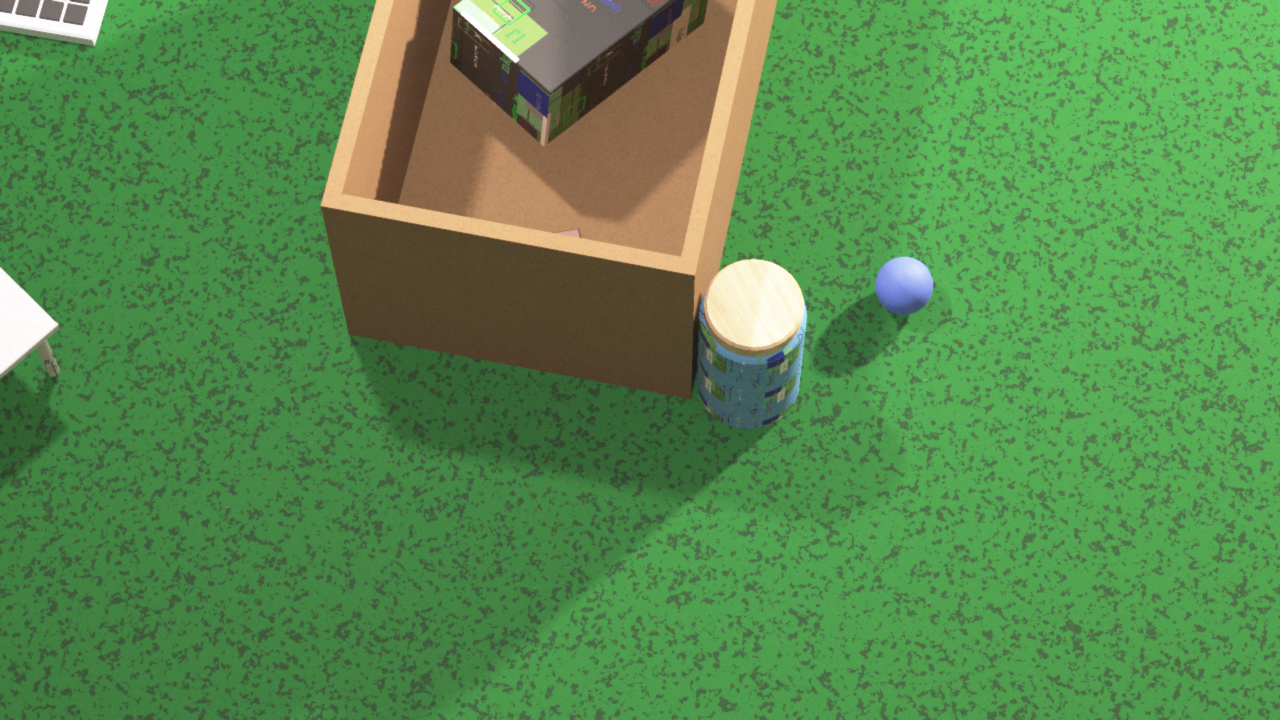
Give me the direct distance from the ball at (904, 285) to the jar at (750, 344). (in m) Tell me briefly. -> Approximately 0.18 m.
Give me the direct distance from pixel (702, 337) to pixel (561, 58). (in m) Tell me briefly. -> Approximately 0.23 m.
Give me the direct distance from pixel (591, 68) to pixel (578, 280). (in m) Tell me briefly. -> Approximately 0.19 m.
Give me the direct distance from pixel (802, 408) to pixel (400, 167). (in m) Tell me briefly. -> Approximately 0.35 m.
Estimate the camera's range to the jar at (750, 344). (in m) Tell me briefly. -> About 2.22 m.
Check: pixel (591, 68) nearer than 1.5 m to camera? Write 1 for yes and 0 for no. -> 0
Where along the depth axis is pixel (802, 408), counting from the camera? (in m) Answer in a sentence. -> That's 2.36 m.
